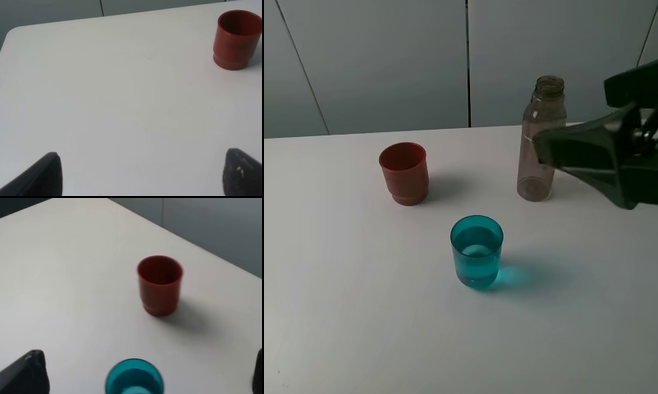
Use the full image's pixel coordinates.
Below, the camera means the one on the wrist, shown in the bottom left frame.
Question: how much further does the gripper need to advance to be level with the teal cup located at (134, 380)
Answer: 19 cm

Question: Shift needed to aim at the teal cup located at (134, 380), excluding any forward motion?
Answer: 1 cm to the left, 18 cm down

